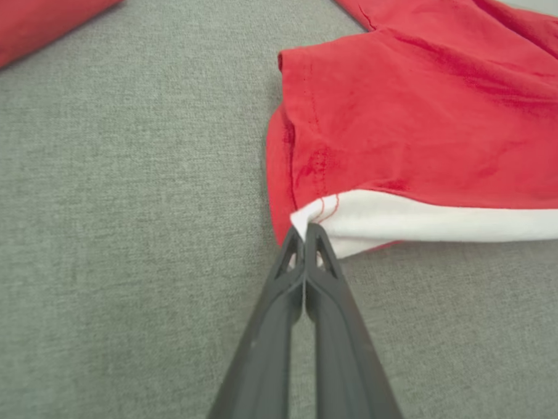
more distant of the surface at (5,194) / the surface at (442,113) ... the surface at (442,113)
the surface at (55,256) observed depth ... 4.3 inches
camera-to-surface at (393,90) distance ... 6.8 inches
